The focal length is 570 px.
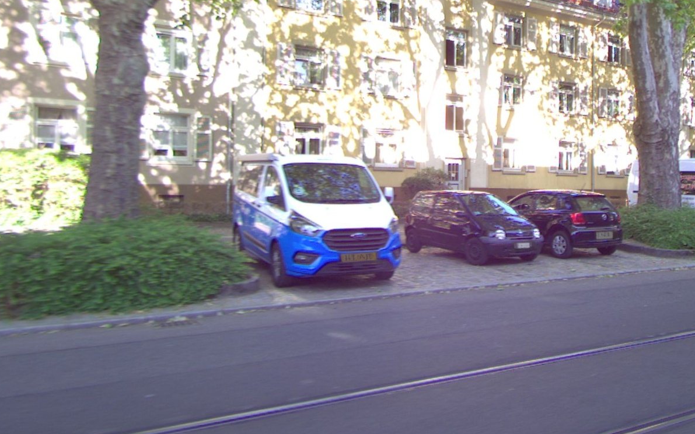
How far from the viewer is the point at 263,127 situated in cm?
2239

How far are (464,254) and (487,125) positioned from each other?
16.2 metres

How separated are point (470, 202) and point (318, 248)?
18.1 ft

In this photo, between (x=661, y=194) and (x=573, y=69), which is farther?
(x=573, y=69)

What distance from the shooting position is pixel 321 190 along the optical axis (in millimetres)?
9182

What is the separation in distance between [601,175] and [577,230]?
19456mm

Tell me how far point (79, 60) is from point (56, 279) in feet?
46.5

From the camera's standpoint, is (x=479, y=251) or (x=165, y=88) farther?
(x=165, y=88)

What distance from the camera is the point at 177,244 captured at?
8461 mm

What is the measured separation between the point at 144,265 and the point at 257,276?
6.46 feet

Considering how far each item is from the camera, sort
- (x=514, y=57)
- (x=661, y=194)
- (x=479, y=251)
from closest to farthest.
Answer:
1. (x=479, y=251)
2. (x=661, y=194)
3. (x=514, y=57)

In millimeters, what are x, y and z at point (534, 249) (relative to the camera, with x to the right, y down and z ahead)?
(4026, 681, 11989)

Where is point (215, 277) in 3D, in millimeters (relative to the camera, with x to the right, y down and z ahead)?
(-1789, 797, 8395)

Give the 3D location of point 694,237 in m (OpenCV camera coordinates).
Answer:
(8.00, 0.49, 12.34)

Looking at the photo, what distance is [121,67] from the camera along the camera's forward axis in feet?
30.2

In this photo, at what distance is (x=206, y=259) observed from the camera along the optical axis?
27.3 ft

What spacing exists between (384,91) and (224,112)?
6.66 metres

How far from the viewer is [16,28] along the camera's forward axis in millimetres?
19146

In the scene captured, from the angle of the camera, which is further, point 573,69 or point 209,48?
point 573,69

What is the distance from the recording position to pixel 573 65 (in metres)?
28.1

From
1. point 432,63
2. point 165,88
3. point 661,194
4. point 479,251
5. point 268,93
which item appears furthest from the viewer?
point 432,63

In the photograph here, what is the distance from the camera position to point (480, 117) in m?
25.9

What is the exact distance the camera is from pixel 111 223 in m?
8.71
